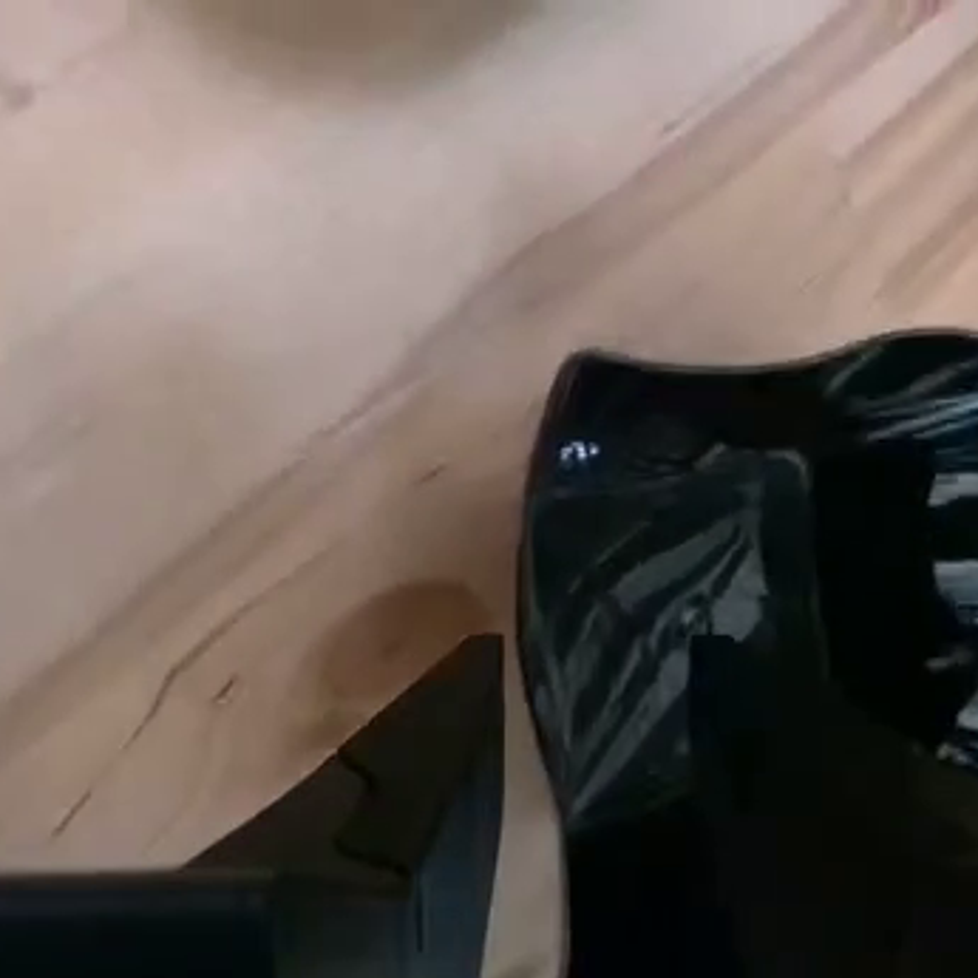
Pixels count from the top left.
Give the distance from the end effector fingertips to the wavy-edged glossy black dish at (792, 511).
3.2cm

